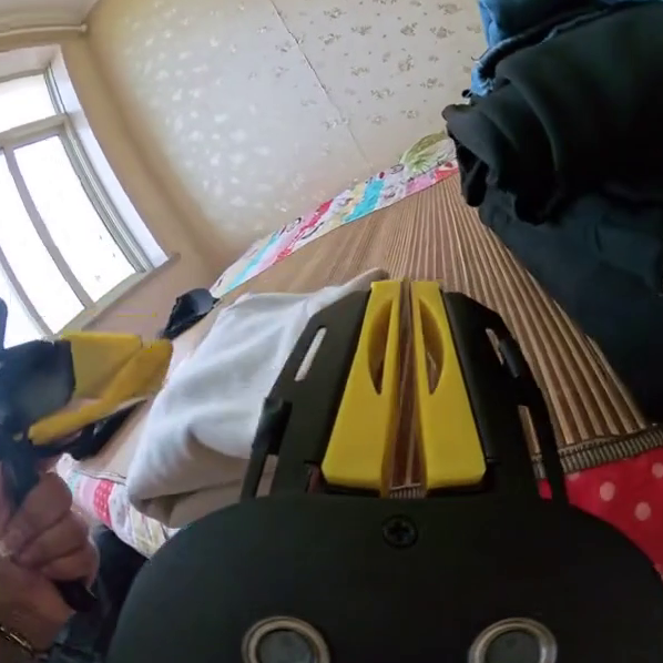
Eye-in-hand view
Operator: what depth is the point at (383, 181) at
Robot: The depth is 1431 mm.
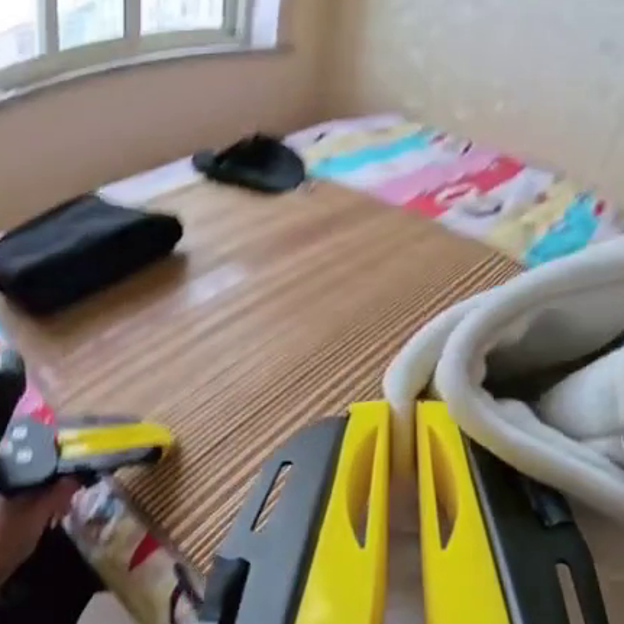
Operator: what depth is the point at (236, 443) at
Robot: The depth is 463 mm.
